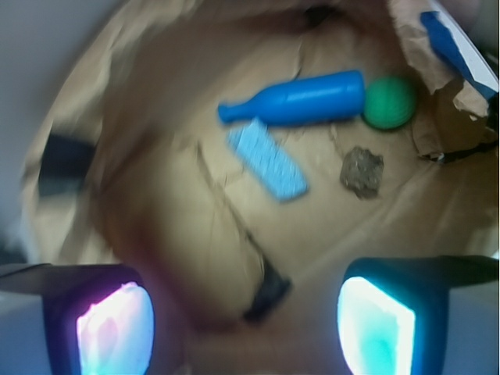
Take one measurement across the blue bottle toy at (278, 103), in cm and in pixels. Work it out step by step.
Physical span: about 11.0 cm
Opposite edges: (218, 112), (364, 92)
Span in pixels = sqrt((364 - 218)^2 + (112 - 92)^2) = 147 px
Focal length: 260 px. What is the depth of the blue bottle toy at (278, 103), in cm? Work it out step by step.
Distance from the camera = focal length * physical span / span in pixels = 260 * 11.0 / 147 = 19.5 cm
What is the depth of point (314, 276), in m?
0.208
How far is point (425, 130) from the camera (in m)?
0.192
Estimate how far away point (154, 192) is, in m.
0.222
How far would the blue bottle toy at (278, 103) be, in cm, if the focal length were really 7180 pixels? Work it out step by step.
Distance from the camera = focal length * physical span / span in pixels = 7180 * 11.0 / 147 = 537.3 cm
